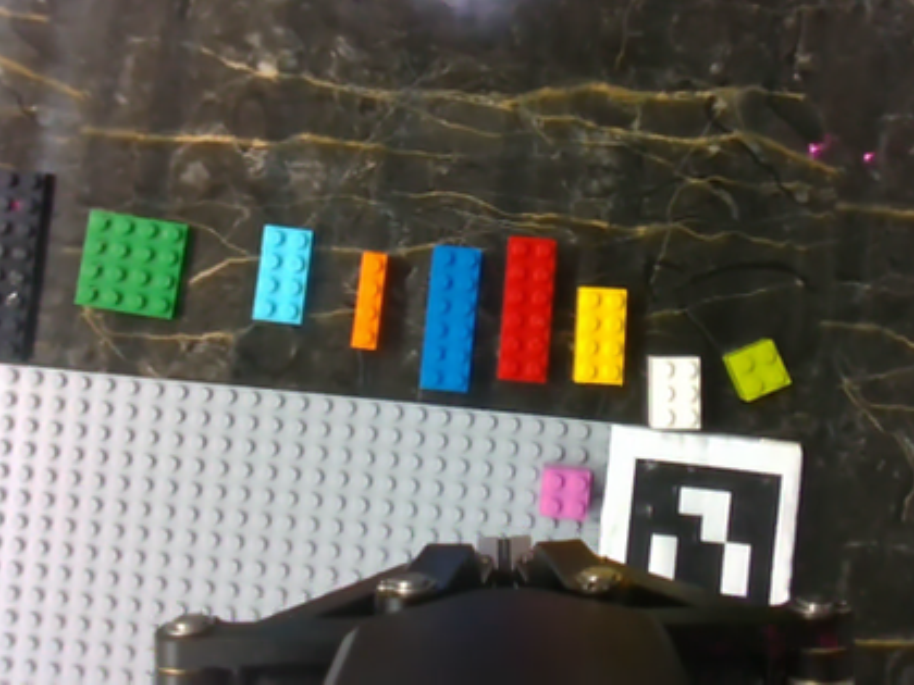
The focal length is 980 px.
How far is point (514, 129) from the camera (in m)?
0.338
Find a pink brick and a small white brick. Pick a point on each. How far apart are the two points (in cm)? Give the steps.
Pink brick: pixel (566, 481), depth ≈ 32.9 cm
Small white brick: pixel (673, 370), depth ≈ 32.9 cm
Difference in the image plane ≈ 5.2 cm
Depth difference = 32.9 - 32.9 = 0.0 cm
Total distance = sqrt(difference in the image plane^2 + depth difference^2) = sqrt(5.2^2 + 0.0^2) = 5.2 cm
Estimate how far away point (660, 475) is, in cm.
33.3
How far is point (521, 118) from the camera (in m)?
0.338
